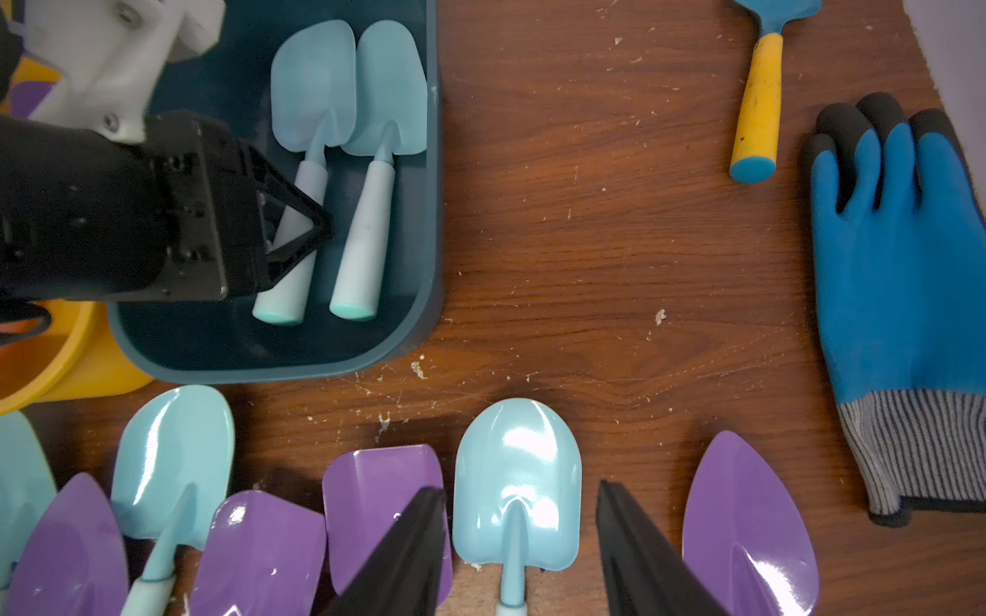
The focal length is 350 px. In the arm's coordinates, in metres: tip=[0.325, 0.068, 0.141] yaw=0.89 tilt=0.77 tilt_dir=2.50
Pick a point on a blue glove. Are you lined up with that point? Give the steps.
Blue glove: at (898, 229)
Spot straight below the gripper: (522, 466)
Gap right in the image ≈ 0.245 m
Gap up in the image ≈ 0.136 m
Image right, in the arm's axes = (cos(yaw), sin(yaw)) = (cos(0.89), sin(0.89)) = (0.629, 0.777)
Image up, in the arm's axes = (-sin(yaw), cos(yaw)) = (-0.777, 0.629)
Move = gap right · image right + gap up · image up = 0.245 · (0.629, 0.777) + 0.136 · (-0.777, 0.629) = (0.048, 0.276) m
New position = tip + move = (0.325, 0.068) + (0.048, 0.276) = (0.373, 0.344) m
Distance to move = √(0.048² + 0.276²) = 0.280 m
Lined up (within 0.02 m)? 0.280 ≥ 0.02, so no
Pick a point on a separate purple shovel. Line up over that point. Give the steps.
Separate purple shovel: at (747, 553)
Spot straight below the gripper: (522, 466)
Gap right in the image ≈ 0.128 m
Gap up in the image ≈ -0.043 m
Image right, in the arm's axes = (cos(yaw), sin(yaw)) = (cos(0.89), sin(0.89)) = (0.629, 0.777)
Image up, in the arm's axes = (-sin(yaw), cos(yaw)) = (-0.777, 0.629)
Move = gap right · image right + gap up · image up = 0.128 · (0.629, 0.777) + (-0.043) · (-0.777, 0.629) = (0.114, 0.072) m
New position = tip + move = (0.325, 0.068) + (0.114, 0.072) = (0.439, 0.140) m
Distance to move = √(0.114² + 0.072²) = 0.135 m
Lined up already (within 0.02 m)? 0.135 ≥ 0.02, so no
